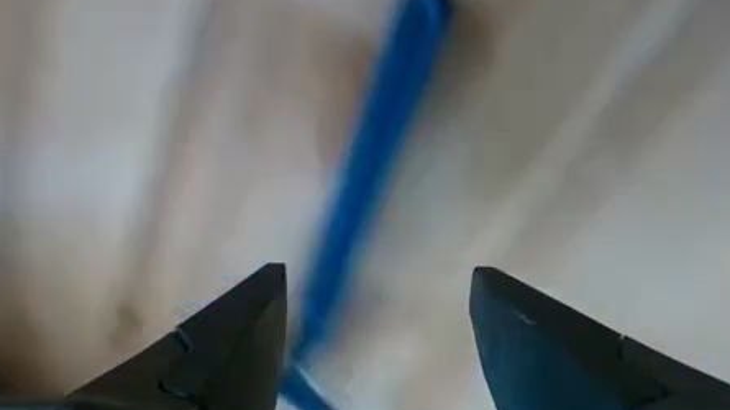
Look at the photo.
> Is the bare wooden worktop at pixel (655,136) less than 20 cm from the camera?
Yes
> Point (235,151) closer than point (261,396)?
No
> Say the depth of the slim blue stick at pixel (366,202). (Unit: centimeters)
14.1
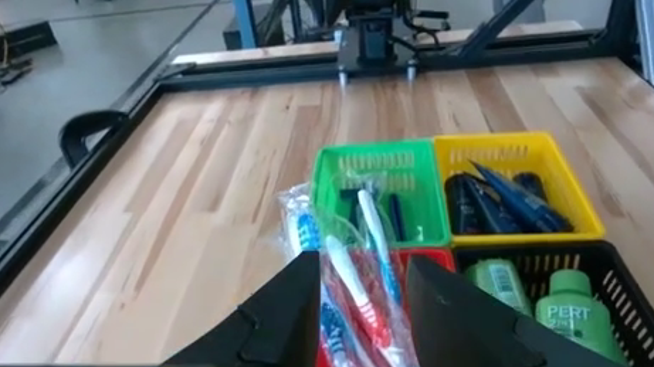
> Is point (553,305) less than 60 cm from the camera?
Yes
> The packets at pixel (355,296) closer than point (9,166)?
Yes
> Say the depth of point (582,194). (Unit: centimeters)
37.1
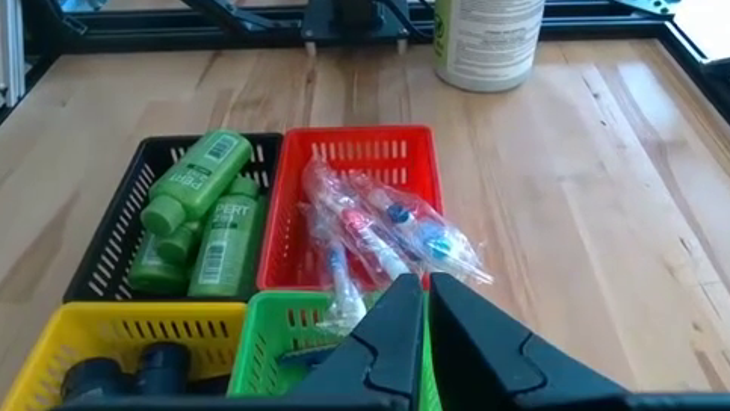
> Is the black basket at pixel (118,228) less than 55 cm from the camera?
Yes
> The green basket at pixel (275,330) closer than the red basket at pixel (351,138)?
Yes
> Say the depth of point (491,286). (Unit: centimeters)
33.8
